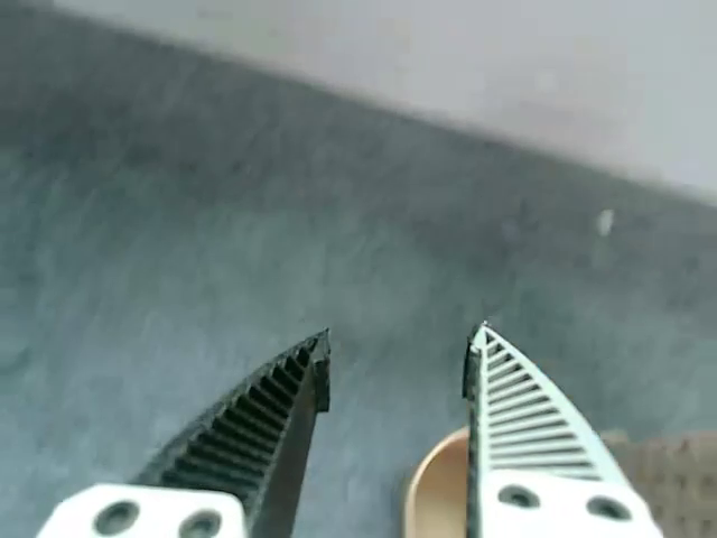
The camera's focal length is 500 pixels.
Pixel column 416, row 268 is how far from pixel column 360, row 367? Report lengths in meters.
0.072 meters
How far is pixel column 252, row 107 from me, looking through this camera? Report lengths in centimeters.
35.5 centimeters
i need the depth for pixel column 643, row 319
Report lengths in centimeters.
31.8 centimeters
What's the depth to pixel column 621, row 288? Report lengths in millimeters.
325 millimeters
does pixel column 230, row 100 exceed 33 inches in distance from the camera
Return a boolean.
False
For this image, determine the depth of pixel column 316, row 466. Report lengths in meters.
0.274 meters
